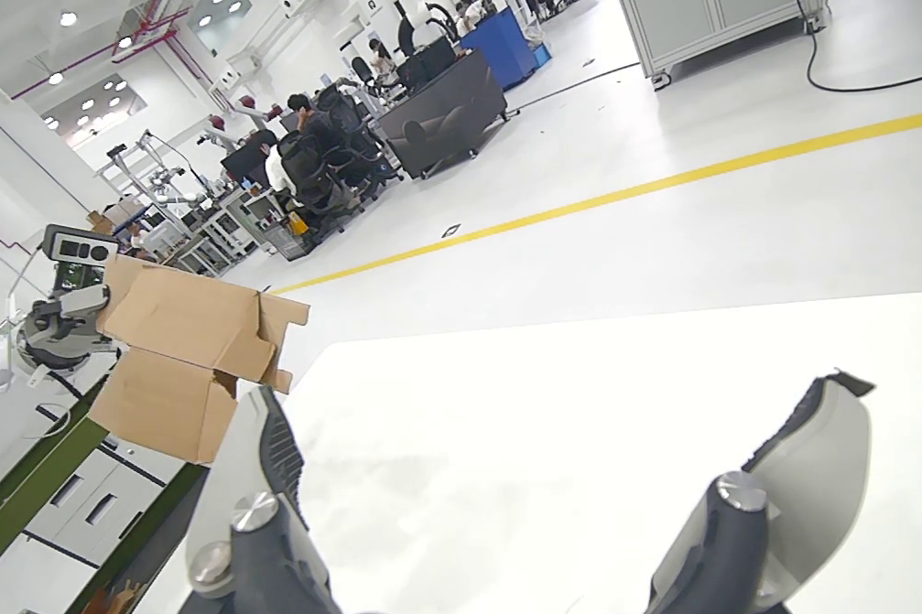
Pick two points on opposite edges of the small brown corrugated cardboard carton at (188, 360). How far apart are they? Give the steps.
True size ≈ 15.2 cm
Opposite edges: (165, 453), (210, 278)
Size in pixels = √((210 − 165)² + (453 − 278)²) = 181 px
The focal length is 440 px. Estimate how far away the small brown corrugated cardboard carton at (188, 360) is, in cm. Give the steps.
Depth = focal length × true size / size in pixels = 440 × 15.2 / 181 = 37.0 cm
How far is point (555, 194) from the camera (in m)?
2.394
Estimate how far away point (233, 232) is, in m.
4.857
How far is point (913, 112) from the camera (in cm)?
137.7
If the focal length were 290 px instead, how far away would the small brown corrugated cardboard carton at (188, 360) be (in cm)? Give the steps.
Depth = focal length × true size / size in pixels = 290 × 15.2 / 181 = 24.4 cm
